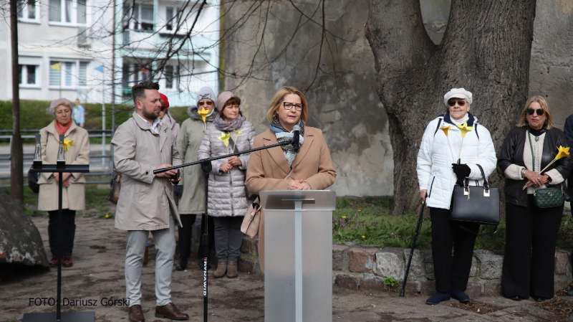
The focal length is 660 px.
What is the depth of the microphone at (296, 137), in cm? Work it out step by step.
Opposite edges: (296, 126), (296, 152)
True size across the view ~ 18.0 cm
Apparent size = 152 - 126 = 26 px
Distance from the camera = focal length * true size / apparent size = 660 * 18.0 / 26 = 456.9 cm
